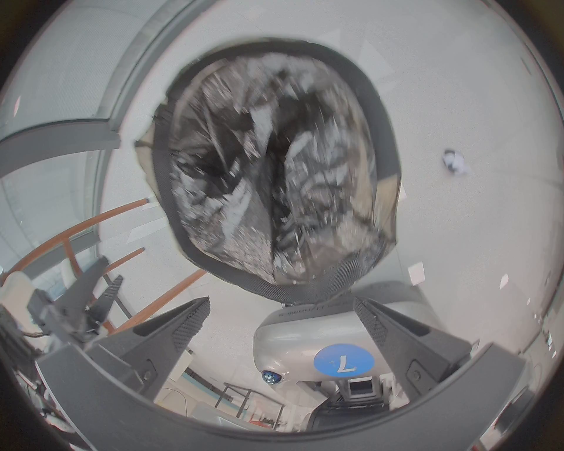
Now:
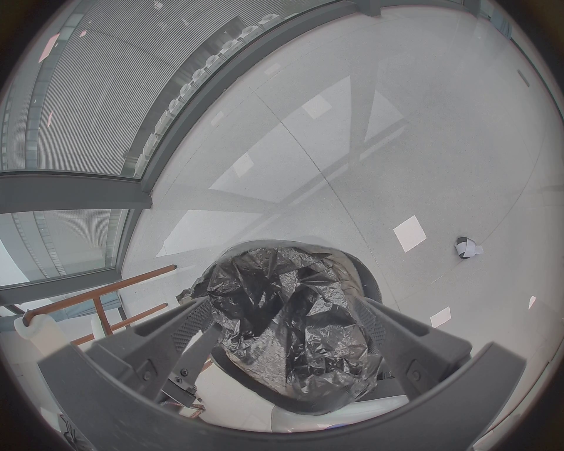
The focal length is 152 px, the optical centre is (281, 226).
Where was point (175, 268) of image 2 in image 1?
[147, 202]
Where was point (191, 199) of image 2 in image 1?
hidden
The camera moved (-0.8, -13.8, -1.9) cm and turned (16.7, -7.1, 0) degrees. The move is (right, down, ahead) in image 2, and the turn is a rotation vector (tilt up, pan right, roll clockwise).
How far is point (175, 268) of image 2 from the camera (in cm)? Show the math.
Match in image 1: (147, 202)
Lens distortion: too large to triangulate
Depth ~ 62.4 cm
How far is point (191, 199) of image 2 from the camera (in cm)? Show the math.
Match in image 1: hidden, so can't triangulate
Depth ~ 54.7 cm
